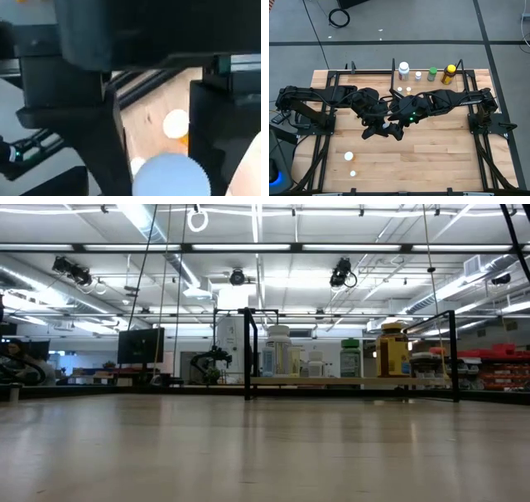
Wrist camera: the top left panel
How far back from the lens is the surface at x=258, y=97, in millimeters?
Approx. 100 millimeters.
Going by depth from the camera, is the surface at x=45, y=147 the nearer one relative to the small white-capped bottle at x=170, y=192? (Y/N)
N.
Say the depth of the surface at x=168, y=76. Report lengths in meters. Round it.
Approx. 0.59 meters.
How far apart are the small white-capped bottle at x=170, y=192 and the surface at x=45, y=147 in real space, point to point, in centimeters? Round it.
Approx. 65 centimeters.
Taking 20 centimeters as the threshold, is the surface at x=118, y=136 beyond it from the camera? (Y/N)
N.
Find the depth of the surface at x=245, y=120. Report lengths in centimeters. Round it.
Approx. 11 centimeters.
